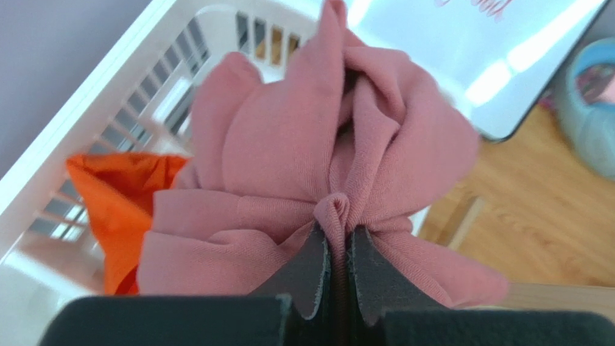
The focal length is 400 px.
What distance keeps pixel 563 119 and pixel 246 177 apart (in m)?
0.544

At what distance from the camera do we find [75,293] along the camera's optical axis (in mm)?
353

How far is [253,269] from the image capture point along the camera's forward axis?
0.444 ft

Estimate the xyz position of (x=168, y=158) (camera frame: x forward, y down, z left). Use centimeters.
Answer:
(43.1, -1.5, 14.4)

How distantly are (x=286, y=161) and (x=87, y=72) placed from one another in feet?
1.155

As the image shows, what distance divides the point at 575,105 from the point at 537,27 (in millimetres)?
128

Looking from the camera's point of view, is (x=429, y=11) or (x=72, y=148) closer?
(x=72, y=148)

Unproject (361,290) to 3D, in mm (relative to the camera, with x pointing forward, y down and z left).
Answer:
(78, 23, -11)

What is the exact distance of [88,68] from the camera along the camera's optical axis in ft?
1.337

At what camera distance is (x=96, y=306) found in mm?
35

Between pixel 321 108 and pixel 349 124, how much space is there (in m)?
0.014

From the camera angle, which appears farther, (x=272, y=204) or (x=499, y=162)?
(x=499, y=162)

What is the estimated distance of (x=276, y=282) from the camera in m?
0.085

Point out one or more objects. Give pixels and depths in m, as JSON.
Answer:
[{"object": "pink garment", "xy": [315, 150], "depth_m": 0.141}, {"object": "white basket", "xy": [50, 169], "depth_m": 0.349}]

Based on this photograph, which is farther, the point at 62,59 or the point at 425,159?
the point at 62,59

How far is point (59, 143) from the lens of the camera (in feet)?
1.126

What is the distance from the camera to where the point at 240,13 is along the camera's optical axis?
43.4cm

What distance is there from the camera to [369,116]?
0.140m
